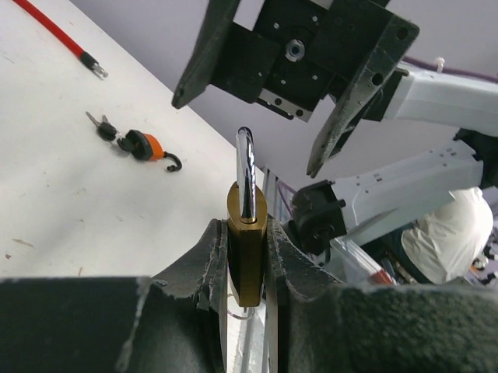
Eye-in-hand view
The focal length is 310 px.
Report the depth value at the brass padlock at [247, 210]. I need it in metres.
It's roughly 0.115 metres from the lens.
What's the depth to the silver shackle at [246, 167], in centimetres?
It's about 11.3 centimetres away.
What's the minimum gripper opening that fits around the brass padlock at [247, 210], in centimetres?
About 1.5 centimetres.
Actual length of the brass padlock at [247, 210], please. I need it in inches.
Best guess, 3.1 inches.
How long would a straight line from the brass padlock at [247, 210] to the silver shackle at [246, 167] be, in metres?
roughly 0.016 metres
